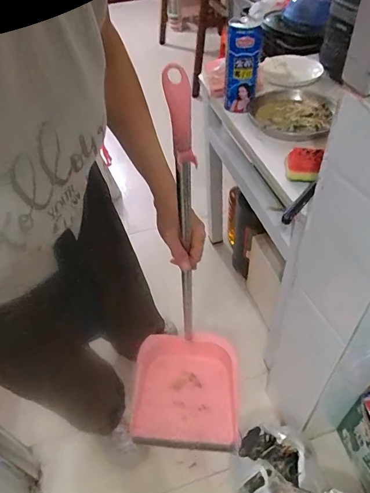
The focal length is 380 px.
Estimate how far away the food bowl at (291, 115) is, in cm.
91.9
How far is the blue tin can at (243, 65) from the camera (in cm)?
90.3
